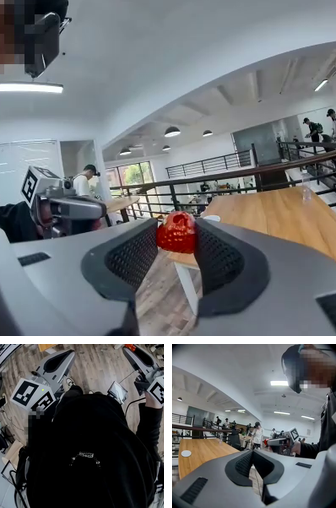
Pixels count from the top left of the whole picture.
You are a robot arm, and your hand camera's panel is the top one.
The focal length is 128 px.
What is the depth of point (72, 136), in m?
2.26
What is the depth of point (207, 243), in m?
0.06
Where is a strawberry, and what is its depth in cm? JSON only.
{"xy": [177, 232], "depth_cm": 7.6}
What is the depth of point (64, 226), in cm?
18.8
